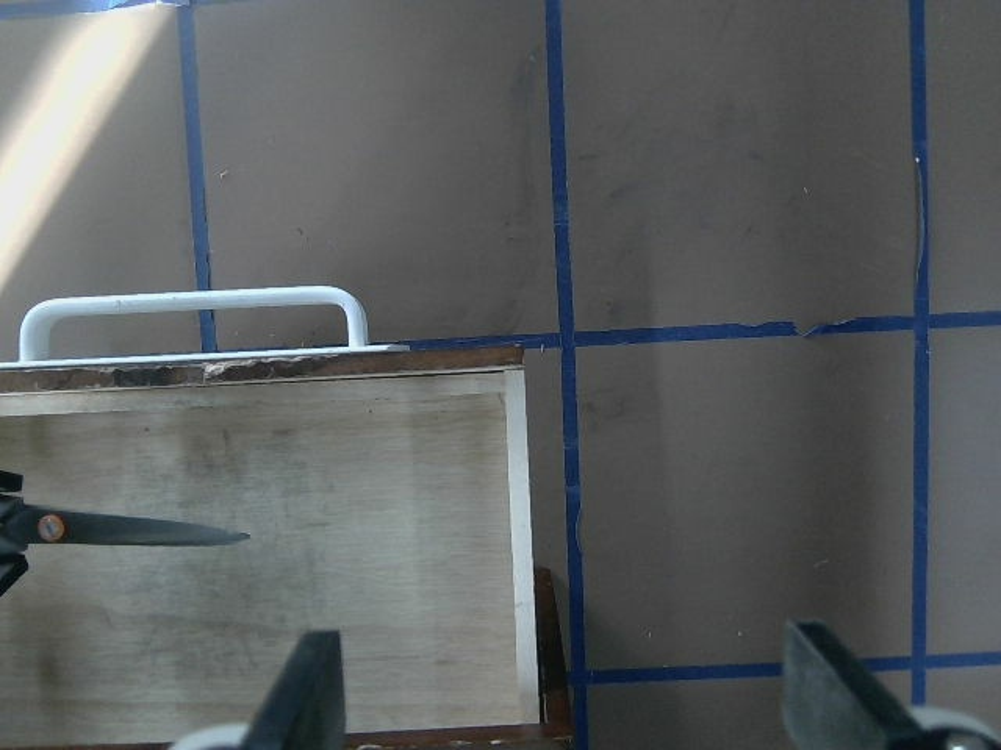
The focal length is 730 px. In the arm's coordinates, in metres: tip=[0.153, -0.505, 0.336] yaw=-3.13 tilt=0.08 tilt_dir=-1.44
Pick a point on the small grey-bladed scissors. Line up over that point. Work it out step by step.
Small grey-bladed scissors: pixel (25, 524)
Going straight down, the gripper lands at: (531, 450)
Offset right in the picture: about -0.211 m
Offset up in the picture: about -0.001 m
Picture right, in the arm's axes = (cos(yaw), sin(yaw)) = (cos(-3.13), sin(-3.13)) = (-1.000, -0.012)
Picture up, in the arm's axes = (-sin(yaw), cos(yaw)) = (0.012, -1.000)
Move = offset right * picture right + offset up * picture up = -0.211 * (-1.000, -0.012) + (-0.001) * (0.012, -1.000) = (0.211, 0.004) m
New position = tip + move = (0.153, -0.505) + (0.211, 0.004) = (0.364, -0.501) m
Length of the move = sqrt(0.211^2 + 0.004^2) = 0.211 m
Lined up before the move (within 0.02 m)? 0.211 >= 0.02, so no
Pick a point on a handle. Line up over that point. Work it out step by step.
Handle: pixel (47, 313)
Going straight down, the gripper lands at: (531, 450)
Offset right in the picture: about -0.231 m
Offset up in the picture: about 0.090 m
Picture right, in the arm's axes = (cos(yaw), sin(yaw)) = (cos(-3.13), sin(-3.13)) = (-1.000, -0.012)
Picture up, in the arm's axes = (-sin(yaw), cos(yaw)) = (0.012, -1.000)
Move = offset right * picture right + offset up * picture up = -0.231 * (-1.000, -0.012) + 0.090 * (0.012, -1.000) = (0.232, -0.087) m
New position = tip + move = (0.153, -0.505) + (0.232, -0.087) = (0.385, -0.592) m
Length of the move = sqrt(0.232^2 + (-0.087)^2) = 0.248 m
Lined up before the move (within 0.02 m)? 0.248 >= 0.02, so no
